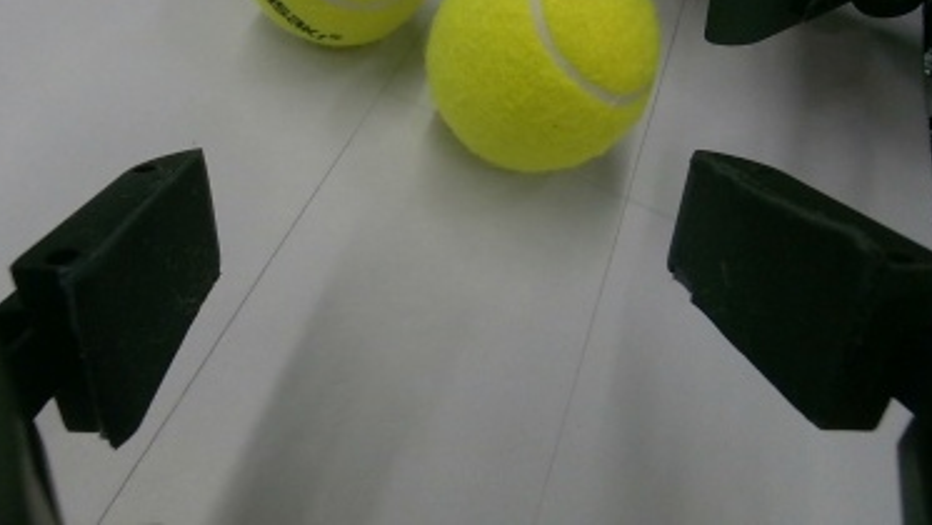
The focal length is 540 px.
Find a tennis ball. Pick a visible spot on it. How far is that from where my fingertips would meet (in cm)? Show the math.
Where the fingertips would meet: at (433, 201), depth ≈ 10.8 cm
Tennis ball: at (543, 38), depth ≈ 13.3 cm
Ahead = object depth - fingertip depth = 13.3 - 10.8 = 2.5 cm
Right of the fingertips ≈ 2.8 cm
Down from the fingertips ≈ -4.1 cm
Total distance = √(ahead² + right² + down²) = √(2.5² + 2.8² + (-4.1)²) = 5.6 cm
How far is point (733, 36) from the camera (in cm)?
14.8
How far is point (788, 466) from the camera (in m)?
0.15
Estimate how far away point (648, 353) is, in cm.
15.8
